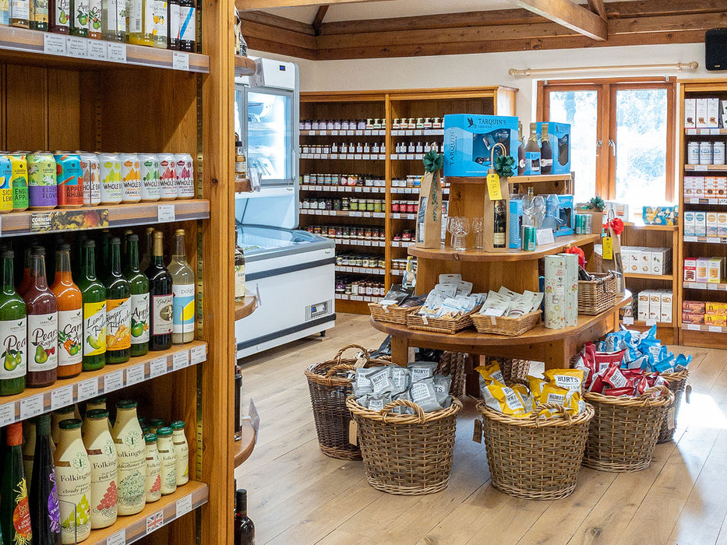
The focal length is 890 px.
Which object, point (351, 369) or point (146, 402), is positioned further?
point (351, 369)

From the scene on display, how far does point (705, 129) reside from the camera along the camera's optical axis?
22.8ft

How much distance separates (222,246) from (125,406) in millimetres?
509

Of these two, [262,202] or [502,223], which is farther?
[262,202]

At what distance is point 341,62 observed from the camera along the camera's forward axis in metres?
8.81

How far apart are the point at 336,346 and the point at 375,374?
288 centimetres

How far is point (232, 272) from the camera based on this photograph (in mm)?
2577

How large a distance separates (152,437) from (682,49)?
615cm

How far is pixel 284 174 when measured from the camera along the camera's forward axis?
7188mm

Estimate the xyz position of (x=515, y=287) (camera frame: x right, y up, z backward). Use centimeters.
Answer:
(74, -7, -433)

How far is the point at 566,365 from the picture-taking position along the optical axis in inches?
165

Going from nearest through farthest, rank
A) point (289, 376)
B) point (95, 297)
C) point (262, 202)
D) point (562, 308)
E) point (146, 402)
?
point (95, 297) → point (146, 402) → point (562, 308) → point (289, 376) → point (262, 202)

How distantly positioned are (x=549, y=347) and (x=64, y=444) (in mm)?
2559

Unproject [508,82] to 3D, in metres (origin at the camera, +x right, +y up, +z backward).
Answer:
(1.31, 1.72, -8.00)

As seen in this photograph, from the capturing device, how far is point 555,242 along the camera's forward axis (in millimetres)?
4487

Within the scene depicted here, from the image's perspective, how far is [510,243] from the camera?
13.8ft

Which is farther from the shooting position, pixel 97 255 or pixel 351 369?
pixel 351 369

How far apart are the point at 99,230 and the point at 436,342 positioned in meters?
2.14

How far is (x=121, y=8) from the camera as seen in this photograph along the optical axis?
7.51ft

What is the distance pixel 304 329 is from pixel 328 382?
2646 mm

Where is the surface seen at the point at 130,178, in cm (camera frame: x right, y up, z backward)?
(-61, 25, -235)

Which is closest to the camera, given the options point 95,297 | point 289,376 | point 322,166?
point 95,297

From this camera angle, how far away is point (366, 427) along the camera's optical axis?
3.85 metres
